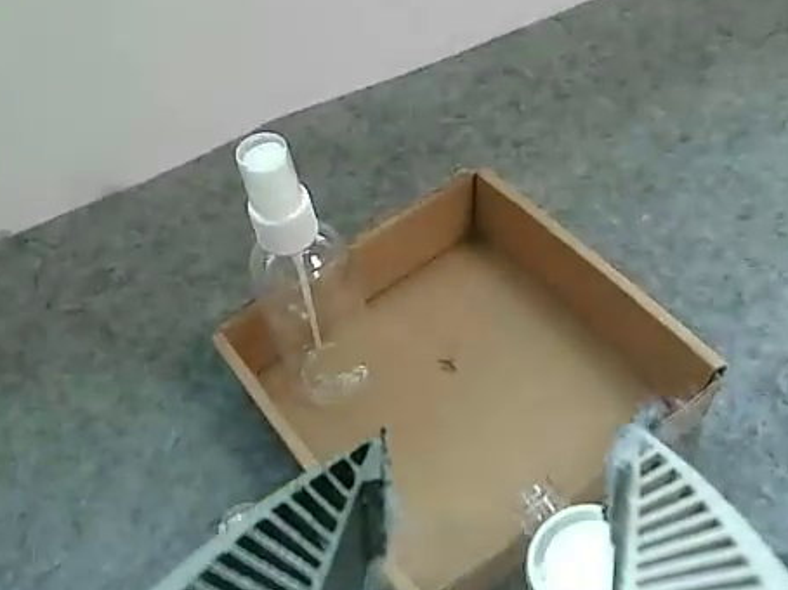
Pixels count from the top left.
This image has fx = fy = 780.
Measure the bottle seen at (x=306, y=287) to the cardboard box seen at (x=518, y=349), straight line.
(A) 18 centimetres (B) 12 centimetres
Answer: B
Could a parallel gripper set to 5 centimetres close around the bottle seen at (x=306, y=287)?
(A) Yes (B) No
Answer: A
Tell me how far into the scene the bottle seen at (x=306, y=287) sits, measured from the camera.
(A) 73 centimetres (B) 30 centimetres (C) 115 centimetres (D) 47 centimetres
Answer: B
